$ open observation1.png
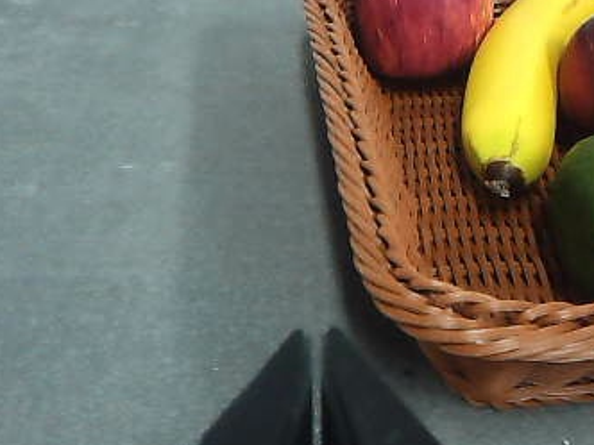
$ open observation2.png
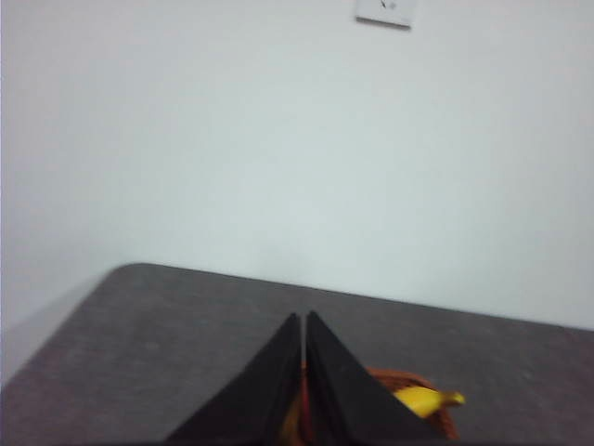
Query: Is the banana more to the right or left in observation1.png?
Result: Right.
